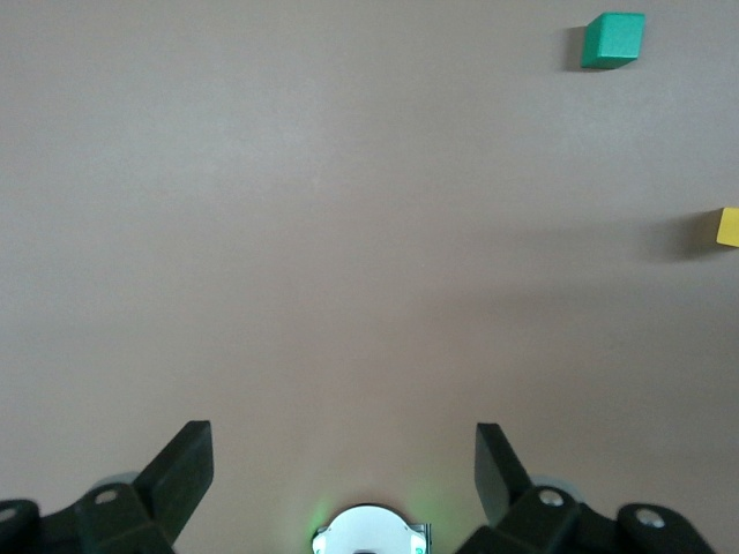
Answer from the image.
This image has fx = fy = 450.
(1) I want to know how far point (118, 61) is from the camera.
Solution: Depth: 23.8 in.
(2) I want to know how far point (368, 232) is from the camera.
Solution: Depth: 25.3 in.
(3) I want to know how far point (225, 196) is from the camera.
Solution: Depth: 25.2 in.
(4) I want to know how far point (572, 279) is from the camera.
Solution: Depth: 25.4 in.
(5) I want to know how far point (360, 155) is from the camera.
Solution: Depth: 24.3 in.
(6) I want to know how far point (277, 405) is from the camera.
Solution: Depth: 28.0 in.
